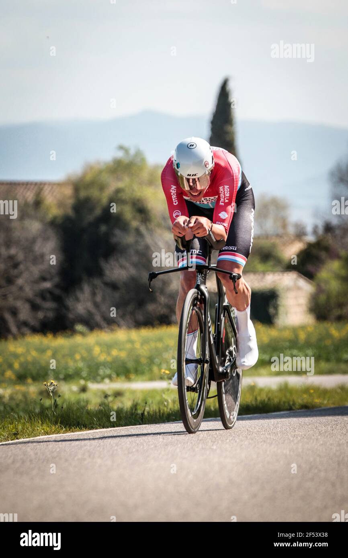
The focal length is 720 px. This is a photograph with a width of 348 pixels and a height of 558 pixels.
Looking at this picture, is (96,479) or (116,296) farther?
(116,296)

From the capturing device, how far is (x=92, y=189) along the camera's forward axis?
145 feet

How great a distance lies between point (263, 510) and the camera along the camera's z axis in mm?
3666

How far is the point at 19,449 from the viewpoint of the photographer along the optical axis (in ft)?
16.8

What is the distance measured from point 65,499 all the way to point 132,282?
102 feet

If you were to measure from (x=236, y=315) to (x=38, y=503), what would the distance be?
9.75 feet

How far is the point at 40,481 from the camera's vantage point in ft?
13.6

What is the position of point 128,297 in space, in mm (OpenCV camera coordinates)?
(-2188, 877, 34688)

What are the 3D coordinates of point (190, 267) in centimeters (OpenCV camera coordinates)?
(13, -9, 563)

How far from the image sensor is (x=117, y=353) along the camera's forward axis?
62.2 feet

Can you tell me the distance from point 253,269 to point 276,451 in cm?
4077

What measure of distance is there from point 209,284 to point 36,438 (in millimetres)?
24355

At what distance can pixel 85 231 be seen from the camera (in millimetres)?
40281

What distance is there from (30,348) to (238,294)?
676 inches

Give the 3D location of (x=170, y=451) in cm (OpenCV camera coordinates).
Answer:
(-2, 115, 483)

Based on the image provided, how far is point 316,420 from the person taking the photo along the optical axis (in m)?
6.73

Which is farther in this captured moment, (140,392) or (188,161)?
(140,392)

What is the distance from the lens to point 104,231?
128 feet

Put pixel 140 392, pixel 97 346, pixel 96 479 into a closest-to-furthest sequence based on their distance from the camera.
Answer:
pixel 96 479 → pixel 140 392 → pixel 97 346

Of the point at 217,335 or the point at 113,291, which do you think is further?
the point at 113,291

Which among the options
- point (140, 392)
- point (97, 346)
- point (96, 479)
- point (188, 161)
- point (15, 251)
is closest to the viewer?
point (96, 479)

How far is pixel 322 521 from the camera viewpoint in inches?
140

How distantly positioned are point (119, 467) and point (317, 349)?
1457 cm
